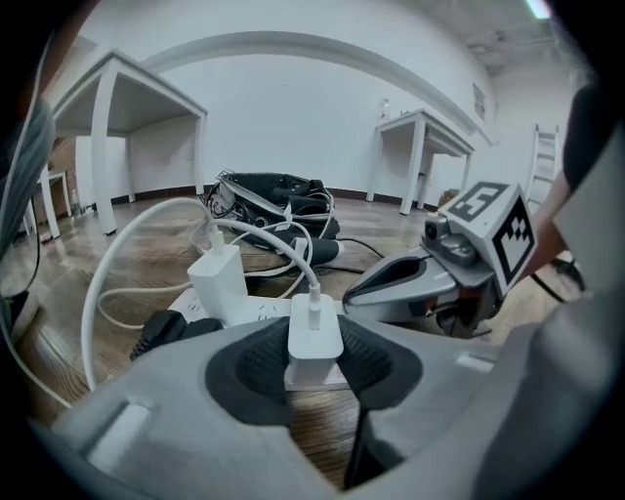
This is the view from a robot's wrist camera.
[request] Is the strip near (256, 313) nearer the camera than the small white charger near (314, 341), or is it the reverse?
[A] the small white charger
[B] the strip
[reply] A
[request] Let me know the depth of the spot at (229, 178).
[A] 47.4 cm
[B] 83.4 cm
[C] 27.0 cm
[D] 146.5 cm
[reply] A
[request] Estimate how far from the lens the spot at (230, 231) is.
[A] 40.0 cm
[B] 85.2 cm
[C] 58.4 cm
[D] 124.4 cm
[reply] A
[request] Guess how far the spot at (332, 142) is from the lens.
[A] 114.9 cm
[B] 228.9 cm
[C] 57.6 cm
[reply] A
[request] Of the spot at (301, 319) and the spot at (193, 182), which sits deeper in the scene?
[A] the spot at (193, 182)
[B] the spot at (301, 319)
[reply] A
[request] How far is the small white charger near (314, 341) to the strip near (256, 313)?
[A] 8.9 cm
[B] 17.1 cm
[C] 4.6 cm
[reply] A
